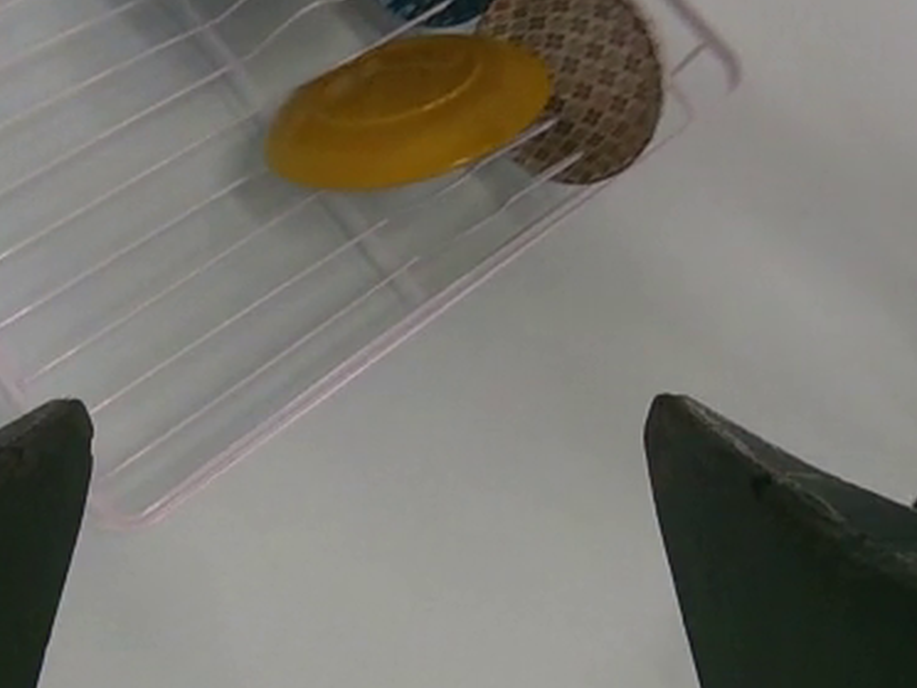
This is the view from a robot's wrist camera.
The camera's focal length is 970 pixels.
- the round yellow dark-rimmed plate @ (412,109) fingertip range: 33.3 centimetres
